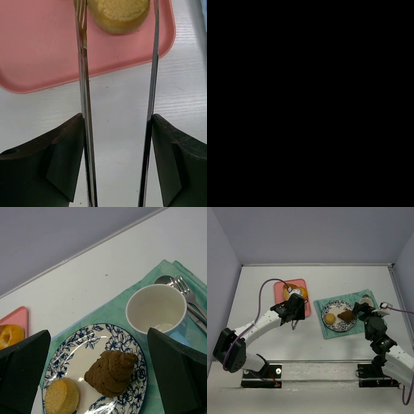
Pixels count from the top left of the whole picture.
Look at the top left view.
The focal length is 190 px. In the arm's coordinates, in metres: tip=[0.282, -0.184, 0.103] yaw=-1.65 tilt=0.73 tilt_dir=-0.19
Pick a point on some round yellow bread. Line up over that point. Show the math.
Round yellow bread: at (117, 4)
Where the gripper would land: (114, 97)
Gap right in the picture ≈ 0.003 m
Gap up in the picture ≈ 0.100 m
Picture right, in the arm's axes = (cos(yaw), sin(yaw)) = (cos(-1.65), sin(-1.65)) = (-0.079, -0.997)
Picture up, in the arm's axes = (-sin(yaw), cos(yaw)) = (0.997, -0.079)
Move = gap right * picture right + gap up * picture up = 0.003 * (-0.079, -0.997) + 0.100 * (0.997, -0.079) = (0.099, -0.011) m
Goal = tip + move = (0.282, -0.184) + (0.099, -0.011) = (0.381, -0.195) m
Distance to move = sqrt(0.099^2 + (-0.011)^2) = 0.100 m
Lined up to begin with (within 0.02 m)? 0.100 >= 0.02, so no
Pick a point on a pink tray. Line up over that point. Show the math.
Pink tray: at (30, 41)
Where the gripper would land: (114, 97)
Gap right in the picture ≈ -0.096 m
Gap up in the picture ≈ 0.069 m
Picture right, in the arm's axes = (cos(yaw), sin(yaw)) = (cos(-1.65), sin(-1.65)) = (-0.079, -0.997)
Picture up, in the arm's axes = (-sin(yaw), cos(yaw)) = (0.997, -0.079)
Move = gap right * picture right + gap up * picture up = -0.096 * (-0.079, -0.997) + 0.069 * (0.997, -0.079) = (0.076, 0.090) m
Goal = tip + move = (0.282, -0.184) + (0.076, 0.090) = (0.358, -0.094) m
Distance to move = sqrt(0.076^2 + 0.090^2) = 0.118 m
Lined up to begin with (within 0.02 m)? 0.118 >= 0.02, so no
